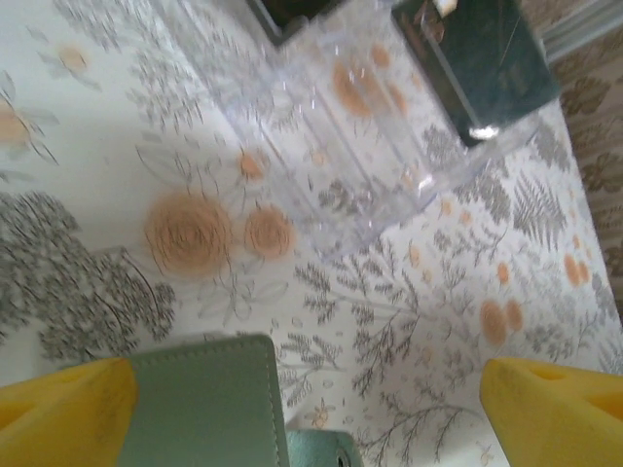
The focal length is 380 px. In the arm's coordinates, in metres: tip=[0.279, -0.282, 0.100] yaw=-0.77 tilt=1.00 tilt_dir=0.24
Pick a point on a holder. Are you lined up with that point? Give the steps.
Holder: at (204, 405)
Spot straight below the gripper: (196, 372)
Error right in the image ≈ 0.004 m
Error up in the image ≈ -0.013 m
Image right, in the arm's axes = (cos(yaw), sin(yaw)) = (cos(-0.77), sin(-0.77)) = (0.718, -0.696)
Image up, in the arm's axes = (-sin(yaw), cos(yaw)) = (0.696, 0.718)
Move = error right · image right + error up · image up = 0.004 · (0.718, -0.696) + (-0.013) · (0.696, 0.718) = (-0.006, -0.012) m
New position = tip + move = (0.279, -0.282) + (-0.006, -0.012) = (0.273, -0.294) m
Distance to move = √((-0.006)² + (-0.012)²) = 0.013 m
Lined up (within 0.02 m)? 0.013 < 0.02, so yes
